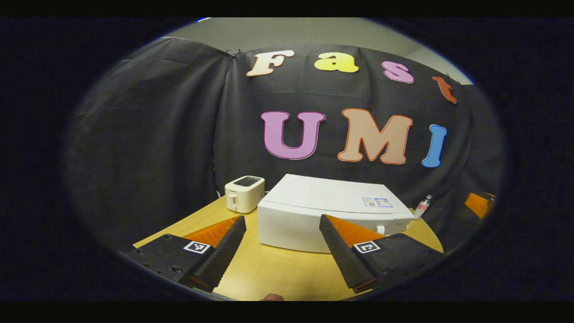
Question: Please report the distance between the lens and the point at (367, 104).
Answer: 57 centimeters

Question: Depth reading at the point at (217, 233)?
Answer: 10 centimeters

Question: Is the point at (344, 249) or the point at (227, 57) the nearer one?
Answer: The point at (344, 249)

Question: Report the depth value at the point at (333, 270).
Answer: 30 centimeters

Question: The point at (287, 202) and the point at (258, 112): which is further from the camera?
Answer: The point at (258, 112)

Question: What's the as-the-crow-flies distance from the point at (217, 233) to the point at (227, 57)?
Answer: 114 centimeters

